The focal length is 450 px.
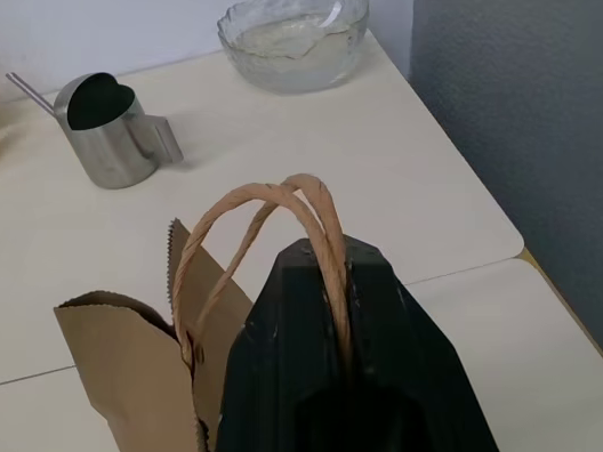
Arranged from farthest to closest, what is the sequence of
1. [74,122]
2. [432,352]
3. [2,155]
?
[2,155] > [74,122] > [432,352]

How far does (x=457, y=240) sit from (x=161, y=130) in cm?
25.8

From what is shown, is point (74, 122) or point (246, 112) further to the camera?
point (246, 112)

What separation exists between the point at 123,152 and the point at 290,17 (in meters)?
0.277

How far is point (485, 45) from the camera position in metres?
0.514

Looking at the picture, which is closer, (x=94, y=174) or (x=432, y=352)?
(x=432, y=352)

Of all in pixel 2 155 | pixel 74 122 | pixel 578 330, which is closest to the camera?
pixel 578 330

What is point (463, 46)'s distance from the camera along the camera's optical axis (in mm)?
552

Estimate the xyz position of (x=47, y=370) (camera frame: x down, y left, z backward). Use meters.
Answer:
(0.100, 0.175, -0.302)

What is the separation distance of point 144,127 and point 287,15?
25.3 cm

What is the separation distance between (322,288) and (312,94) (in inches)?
17.86

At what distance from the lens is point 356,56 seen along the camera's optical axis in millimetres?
495

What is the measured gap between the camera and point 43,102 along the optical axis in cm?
42.1

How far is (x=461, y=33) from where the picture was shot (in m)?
0.544

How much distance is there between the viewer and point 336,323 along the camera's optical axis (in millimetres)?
67

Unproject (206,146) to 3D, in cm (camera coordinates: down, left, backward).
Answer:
(-8.0, 9.7, -44.9)

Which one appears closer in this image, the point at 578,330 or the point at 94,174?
the point at 578,330

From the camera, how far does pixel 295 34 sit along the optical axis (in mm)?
523

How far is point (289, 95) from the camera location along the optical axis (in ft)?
1.636

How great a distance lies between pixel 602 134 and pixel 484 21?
17.8 centimetres

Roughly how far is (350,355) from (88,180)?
1.423 ft

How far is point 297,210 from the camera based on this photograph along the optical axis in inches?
3.11

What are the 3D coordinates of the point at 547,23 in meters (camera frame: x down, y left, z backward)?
(-0.193, -0.234, -0.432)
